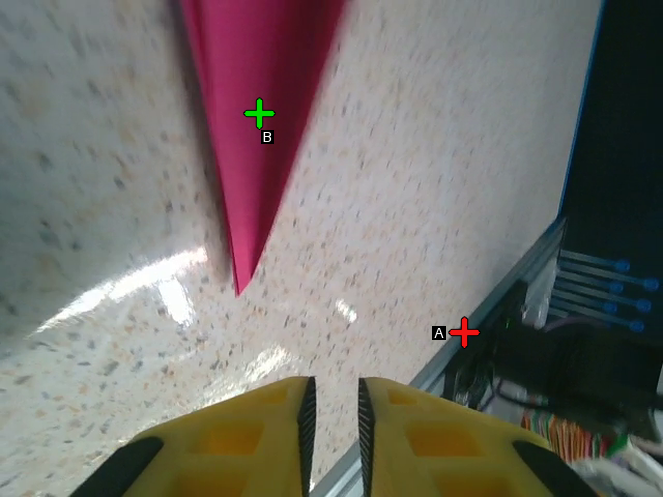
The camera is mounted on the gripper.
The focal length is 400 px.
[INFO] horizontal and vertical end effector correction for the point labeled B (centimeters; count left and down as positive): 2.6, -5.2
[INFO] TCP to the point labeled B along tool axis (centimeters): 7.0
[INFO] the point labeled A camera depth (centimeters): 36.7
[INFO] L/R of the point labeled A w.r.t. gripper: right
